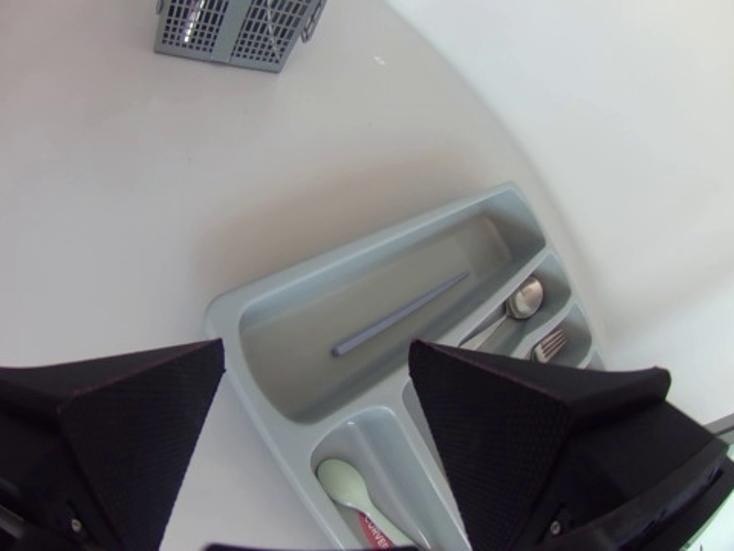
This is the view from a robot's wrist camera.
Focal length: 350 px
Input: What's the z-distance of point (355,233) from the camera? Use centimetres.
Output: 28.6cm
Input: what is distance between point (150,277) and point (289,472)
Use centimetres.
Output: 13.9cm
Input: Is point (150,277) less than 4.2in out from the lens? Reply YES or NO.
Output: NO
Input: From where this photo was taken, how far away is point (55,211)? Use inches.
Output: 6.1in
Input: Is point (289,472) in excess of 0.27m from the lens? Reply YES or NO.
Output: NO
